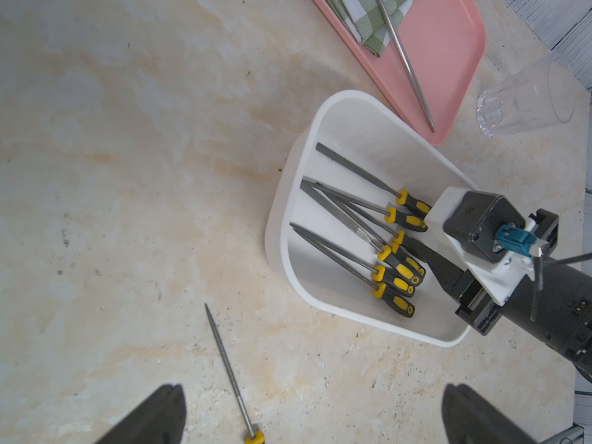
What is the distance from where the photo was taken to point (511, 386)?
44.4 cm

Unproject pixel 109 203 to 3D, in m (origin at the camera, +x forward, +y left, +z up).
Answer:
(0.196, 0.129, 0.012)

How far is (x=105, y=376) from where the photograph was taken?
7.50 inches

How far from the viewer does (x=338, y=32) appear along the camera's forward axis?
28.8 cm

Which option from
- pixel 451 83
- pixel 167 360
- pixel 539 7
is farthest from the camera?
pixel 539 7

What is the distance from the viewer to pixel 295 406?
0.257m

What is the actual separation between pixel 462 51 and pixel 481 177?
0.168 metres

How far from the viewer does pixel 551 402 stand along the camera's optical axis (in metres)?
0.514

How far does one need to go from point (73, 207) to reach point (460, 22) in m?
0.493

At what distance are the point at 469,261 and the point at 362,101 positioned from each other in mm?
133

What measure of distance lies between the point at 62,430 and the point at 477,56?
58.0 centimetres

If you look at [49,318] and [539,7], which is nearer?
[49,318]

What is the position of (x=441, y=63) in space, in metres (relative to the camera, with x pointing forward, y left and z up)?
(0.367, -0.192, 0.195)

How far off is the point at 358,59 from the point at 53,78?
0.261 meters

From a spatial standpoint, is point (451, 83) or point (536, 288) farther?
point (451, 83)

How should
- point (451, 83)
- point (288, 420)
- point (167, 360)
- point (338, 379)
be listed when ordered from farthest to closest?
point (451, 83) → point (338, 379) → point (288, 420) → point (167, 360)

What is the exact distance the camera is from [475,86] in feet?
1.348

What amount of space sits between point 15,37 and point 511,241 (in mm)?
317

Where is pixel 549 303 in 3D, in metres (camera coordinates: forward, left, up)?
(0.182, -0.173, -0.052)

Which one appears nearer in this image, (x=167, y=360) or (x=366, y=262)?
(x=167, y=360)

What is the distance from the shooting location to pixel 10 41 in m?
0.178

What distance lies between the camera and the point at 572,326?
0.562 ft

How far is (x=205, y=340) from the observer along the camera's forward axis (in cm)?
22.2
